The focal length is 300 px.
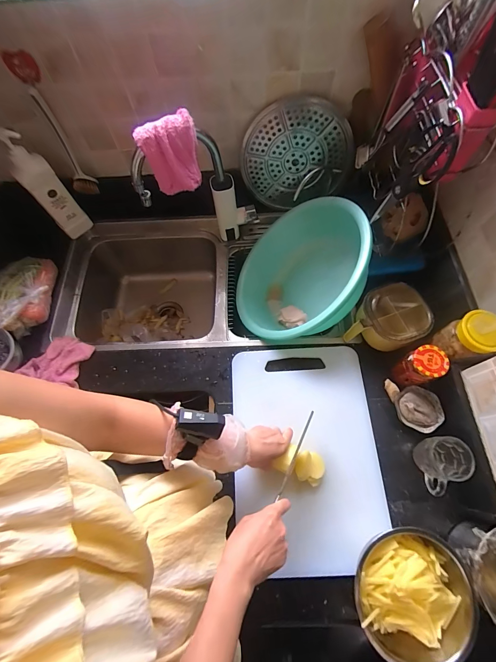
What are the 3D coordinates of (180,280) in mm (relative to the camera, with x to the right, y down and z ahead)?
(-245, -183, 1080)

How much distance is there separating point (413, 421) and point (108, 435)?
58.4 cm

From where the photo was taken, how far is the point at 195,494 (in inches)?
18.82

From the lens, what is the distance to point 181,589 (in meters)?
0.384

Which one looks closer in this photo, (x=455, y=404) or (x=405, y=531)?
(x=405, y=531)

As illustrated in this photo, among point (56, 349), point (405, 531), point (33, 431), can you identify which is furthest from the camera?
point (56, 349)

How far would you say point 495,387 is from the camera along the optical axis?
1.658 feet

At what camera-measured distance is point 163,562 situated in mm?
372

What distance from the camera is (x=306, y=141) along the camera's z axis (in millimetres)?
730

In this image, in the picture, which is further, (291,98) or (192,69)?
(291,98)

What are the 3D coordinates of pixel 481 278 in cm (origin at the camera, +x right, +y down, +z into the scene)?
(50.1, -11.2, 63.9)

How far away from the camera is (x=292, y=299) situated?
0.866m

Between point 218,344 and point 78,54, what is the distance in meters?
0.635

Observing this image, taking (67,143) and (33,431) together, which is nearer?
(33,431)

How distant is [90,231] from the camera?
0.909 m

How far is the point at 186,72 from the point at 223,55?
0.267ft

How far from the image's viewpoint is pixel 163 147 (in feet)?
1.833

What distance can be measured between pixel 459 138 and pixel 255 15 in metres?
0.416

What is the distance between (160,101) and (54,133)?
0.271 meters

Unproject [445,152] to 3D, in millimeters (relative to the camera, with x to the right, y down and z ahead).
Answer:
(316, -286, 477)

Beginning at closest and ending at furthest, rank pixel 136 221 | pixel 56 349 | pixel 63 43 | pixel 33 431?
pixel 33 431
pixel 63 43
pixel 56 349
pixel 136 221

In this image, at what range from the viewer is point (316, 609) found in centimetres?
53.4

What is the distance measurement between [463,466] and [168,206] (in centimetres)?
94.0
